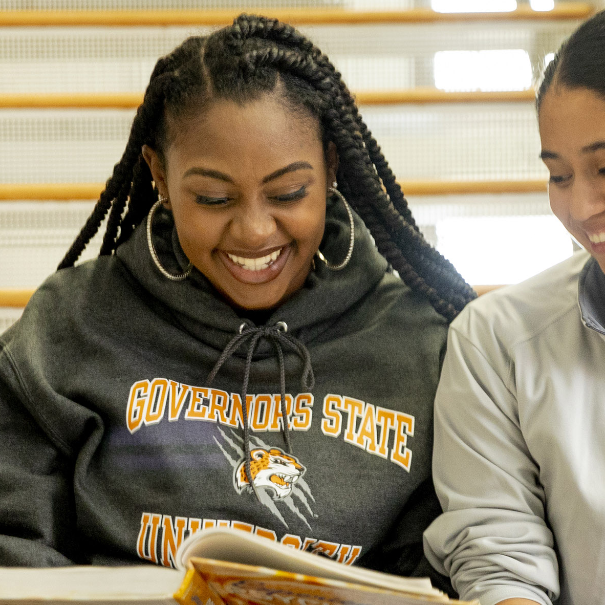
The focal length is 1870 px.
Answer this for the image: point (446, 159) closer to the camera than point (343, 141)?
A) Yes B) No
B
From the book page at (291, 559), how far is point (179, 403)?
A) 1.2 metres B) 0.4 metres C) 0.7 metres D) 0.2 metres
B
What distance is there between point (446, 159) and point (343, 141)?
A) 3.5 metres B) 1.3 metres C) 0.8 metres D) 2.1 metres
C
Does point (465, 351) lie farther from the camera than the book page at (291, 559)?
A) No B) Yes
B
Guess how far point (179, 403) is from the lens.
A) 2.6 metres B) 1.6 metres C) 1.0 metres D) 0.6 metres
B
